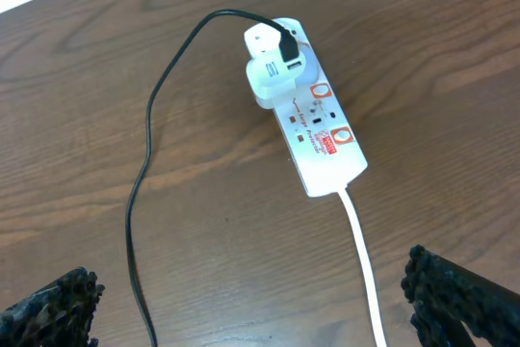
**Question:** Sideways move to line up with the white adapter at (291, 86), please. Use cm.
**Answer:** right by 5.0 cm

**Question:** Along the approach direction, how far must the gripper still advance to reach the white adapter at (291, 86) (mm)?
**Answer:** 241 mm

